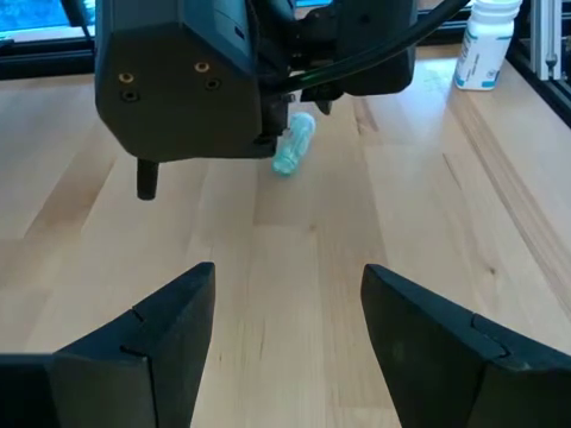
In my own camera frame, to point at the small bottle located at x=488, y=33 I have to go up.
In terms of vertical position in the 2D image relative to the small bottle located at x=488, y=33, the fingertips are further down.
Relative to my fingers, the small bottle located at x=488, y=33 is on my right.
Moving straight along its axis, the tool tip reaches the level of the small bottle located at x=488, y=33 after 303 mm.
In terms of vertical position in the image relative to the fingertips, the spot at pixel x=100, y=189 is further up.
